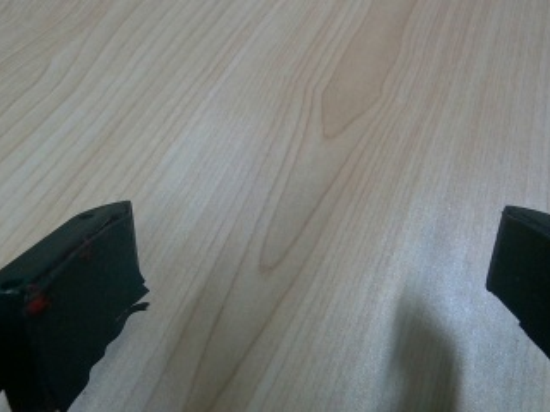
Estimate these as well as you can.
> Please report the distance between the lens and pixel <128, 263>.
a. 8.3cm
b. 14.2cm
a. 8.3cm
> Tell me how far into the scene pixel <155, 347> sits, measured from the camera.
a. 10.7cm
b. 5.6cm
a. 10.7cm
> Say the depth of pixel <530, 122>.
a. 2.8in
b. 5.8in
b. 5.8in
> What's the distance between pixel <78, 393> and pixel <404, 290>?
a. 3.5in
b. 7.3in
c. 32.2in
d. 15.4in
a. 3.5in
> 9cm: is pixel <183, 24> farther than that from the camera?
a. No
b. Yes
b. Yes
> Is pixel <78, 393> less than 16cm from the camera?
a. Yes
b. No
a. Yes
